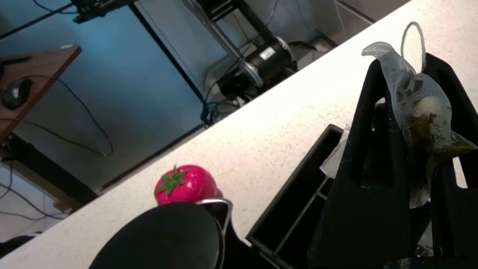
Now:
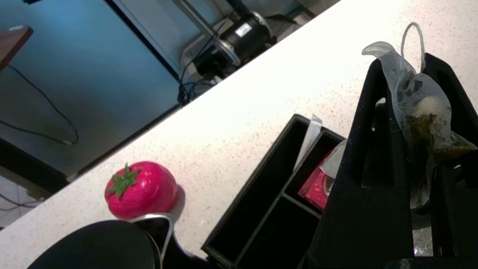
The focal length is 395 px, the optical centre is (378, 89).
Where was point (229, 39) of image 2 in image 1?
[254, 61]
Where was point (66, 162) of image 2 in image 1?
[93, 176]
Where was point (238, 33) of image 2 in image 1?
[262, 56]
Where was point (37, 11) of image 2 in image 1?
[83, 31]
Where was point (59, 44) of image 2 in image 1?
[97, 63]
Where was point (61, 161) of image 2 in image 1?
[88, 175]
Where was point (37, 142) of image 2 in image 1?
[67, 155]
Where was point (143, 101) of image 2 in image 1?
[168, 119]
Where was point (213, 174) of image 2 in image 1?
[249, 179]
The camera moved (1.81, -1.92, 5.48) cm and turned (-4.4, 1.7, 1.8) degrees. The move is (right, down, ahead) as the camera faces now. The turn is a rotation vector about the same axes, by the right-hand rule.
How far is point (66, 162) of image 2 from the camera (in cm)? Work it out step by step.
Same point in image 1: (93, 176)
Lens distortion: too large to triangulate
Depth ≈ 159.1 cm
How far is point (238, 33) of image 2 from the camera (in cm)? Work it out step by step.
Same point in image 1: (262, 56)
Lens distortion: small
Corrected for the turn = (262, 56) rotated by (4.4, -1.7, -1.8) degrees = (247, 29)
Disparity in x = 247 − 238 = 9 px, too small to triangulate
Depth ≈ 133.9 cm
